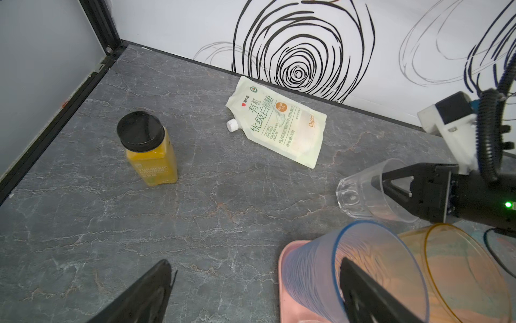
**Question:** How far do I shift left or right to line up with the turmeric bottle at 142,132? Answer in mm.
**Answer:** 118 to the left

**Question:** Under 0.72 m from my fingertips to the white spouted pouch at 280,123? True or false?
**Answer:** True.

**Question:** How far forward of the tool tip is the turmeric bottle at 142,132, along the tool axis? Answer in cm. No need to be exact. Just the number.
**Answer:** 12

